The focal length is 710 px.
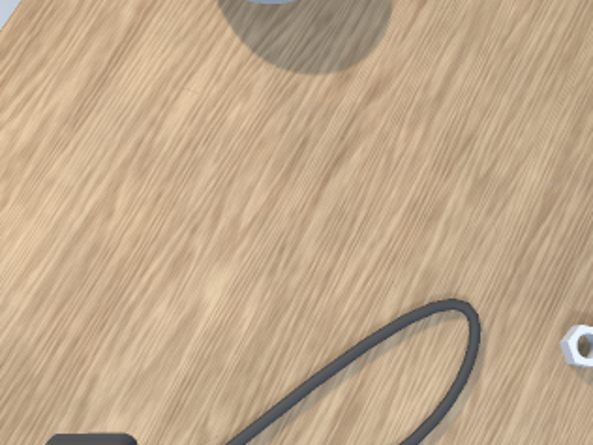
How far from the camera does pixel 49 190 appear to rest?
336 mm

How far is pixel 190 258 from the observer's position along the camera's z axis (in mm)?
332

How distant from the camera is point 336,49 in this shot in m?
0.358

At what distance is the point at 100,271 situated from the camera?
329 millimetres

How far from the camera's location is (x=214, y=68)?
352mm

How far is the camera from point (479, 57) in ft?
1.188
